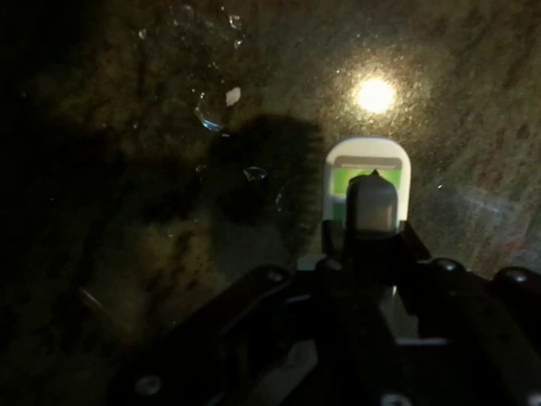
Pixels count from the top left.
Query: depth of pixel (82, 370)
A rough figure will do. Write numbers in words.
Result: Twenty-seven centimetres
Query: Estimate the distance between the camera and pixel (173, 238). A rough figure will do. Write numbers in words.
Result: Twenty-five centimetres
Query: What depth would a depth sensor at the camera report for pixel (140, 124)? A rough figure will do. Write numbers in words.
Result: Twenty-three centimetres
Query: How far is pixel (332, 142) from me, looking through this camera? A rough figure will do. Write numbers in words.
Result: Twenty-five centimetres
